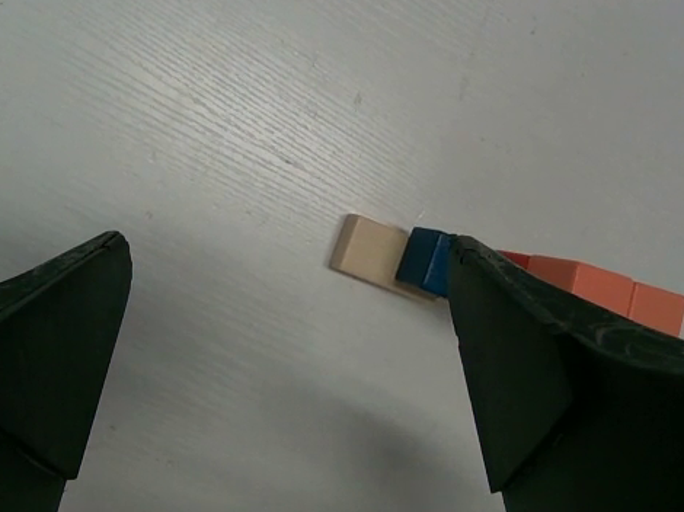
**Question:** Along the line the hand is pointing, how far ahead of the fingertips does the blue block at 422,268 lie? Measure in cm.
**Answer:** 6.3 cm or so.

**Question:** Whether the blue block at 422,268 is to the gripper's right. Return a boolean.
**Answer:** true

